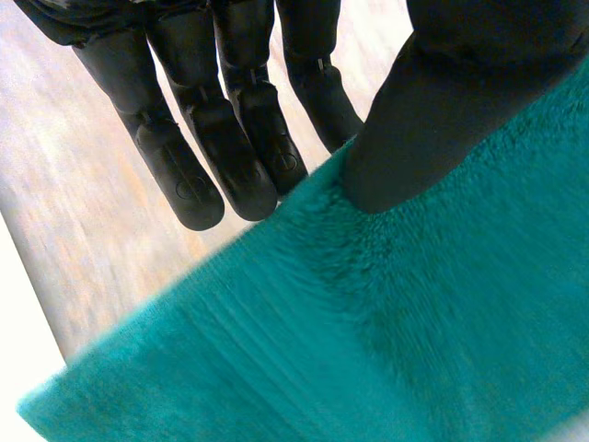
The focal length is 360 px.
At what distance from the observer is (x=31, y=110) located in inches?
25.33

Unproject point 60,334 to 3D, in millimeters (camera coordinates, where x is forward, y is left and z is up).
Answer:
(596, 392, -185)

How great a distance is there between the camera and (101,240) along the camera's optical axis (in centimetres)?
61.6

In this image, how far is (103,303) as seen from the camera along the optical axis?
59.7cm

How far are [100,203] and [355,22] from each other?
22.49 inches

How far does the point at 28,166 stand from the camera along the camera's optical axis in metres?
0.636

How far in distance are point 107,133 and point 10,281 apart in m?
0.298

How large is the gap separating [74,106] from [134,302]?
0.371 m

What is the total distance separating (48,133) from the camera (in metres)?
0.642

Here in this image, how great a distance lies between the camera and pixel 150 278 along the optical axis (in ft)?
1.983

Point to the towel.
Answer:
[368,331]

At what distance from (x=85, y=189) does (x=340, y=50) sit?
52.6cm

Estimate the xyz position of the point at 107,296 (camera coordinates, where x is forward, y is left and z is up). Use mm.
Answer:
(599, 314, -122)

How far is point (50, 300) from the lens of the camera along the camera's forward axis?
60.3 centimetres

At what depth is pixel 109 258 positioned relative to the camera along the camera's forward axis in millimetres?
611
